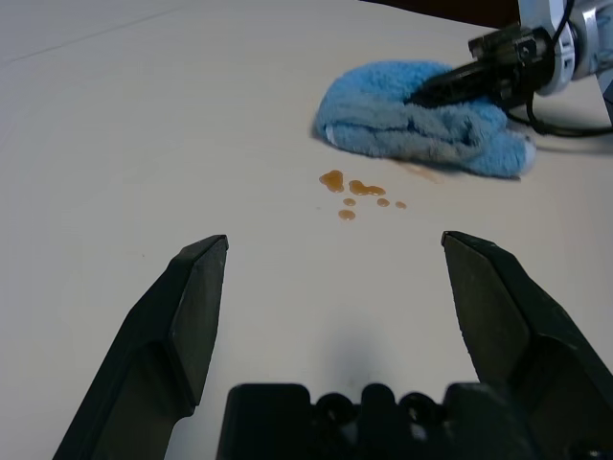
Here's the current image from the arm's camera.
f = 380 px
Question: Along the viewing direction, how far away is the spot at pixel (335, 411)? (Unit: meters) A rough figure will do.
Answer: 0.06 m

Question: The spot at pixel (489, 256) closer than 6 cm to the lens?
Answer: Nope

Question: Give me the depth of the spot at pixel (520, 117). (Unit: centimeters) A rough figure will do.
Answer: 40 cm

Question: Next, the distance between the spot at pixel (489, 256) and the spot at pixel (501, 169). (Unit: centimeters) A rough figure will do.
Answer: 25 cm

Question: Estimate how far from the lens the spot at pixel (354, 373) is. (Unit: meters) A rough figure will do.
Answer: 0.17 m

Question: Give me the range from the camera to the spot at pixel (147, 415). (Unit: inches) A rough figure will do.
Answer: 3 in

